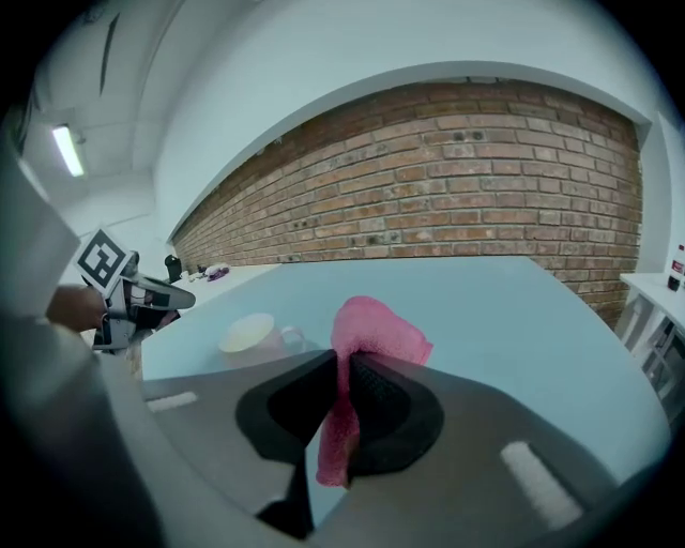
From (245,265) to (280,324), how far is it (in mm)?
1054

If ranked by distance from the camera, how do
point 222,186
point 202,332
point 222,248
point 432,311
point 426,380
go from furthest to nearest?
point 222,248
point 222,186
point 202,332
point 432,311
point 426,380

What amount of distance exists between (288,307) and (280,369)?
14.74 inches

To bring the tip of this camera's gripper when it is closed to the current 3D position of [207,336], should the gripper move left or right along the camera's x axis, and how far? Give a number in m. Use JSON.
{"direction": "left", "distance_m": 0.350}

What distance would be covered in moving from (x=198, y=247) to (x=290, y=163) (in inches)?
75.27

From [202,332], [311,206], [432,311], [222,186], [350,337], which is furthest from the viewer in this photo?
[222,186]

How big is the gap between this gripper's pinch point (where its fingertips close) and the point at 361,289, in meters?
0.341

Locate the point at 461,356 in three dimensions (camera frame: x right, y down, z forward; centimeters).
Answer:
(16.0, 11.8, 18.1)

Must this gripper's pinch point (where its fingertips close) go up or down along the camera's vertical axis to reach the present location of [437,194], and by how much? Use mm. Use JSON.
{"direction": "up", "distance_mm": 327}

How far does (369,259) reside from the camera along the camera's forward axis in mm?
702

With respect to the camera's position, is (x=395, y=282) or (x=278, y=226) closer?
(x=395, y=282)

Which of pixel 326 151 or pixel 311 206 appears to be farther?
pixel 311 206

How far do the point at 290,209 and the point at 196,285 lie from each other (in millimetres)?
872

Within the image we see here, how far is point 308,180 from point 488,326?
817 millimetres

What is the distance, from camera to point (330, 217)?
0.711 meters

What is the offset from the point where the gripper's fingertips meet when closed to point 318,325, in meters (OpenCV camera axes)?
(-0.050, 0.057, 0.212)

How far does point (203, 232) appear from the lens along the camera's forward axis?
4.663 feet

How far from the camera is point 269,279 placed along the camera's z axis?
697 millimetres

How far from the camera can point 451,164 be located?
0.433 meters

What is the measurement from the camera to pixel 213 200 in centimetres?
111.8

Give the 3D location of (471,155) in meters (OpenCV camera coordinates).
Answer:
(0.420, -0.390, 0.389)

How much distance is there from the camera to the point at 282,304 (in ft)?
1.442

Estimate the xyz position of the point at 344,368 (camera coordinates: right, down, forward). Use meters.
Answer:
(-0.001, 0.063, 0.096)

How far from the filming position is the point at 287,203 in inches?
31.00

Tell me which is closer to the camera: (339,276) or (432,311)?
(432,311)

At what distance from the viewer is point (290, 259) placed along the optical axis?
91.9cm

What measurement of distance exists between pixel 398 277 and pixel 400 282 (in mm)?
30
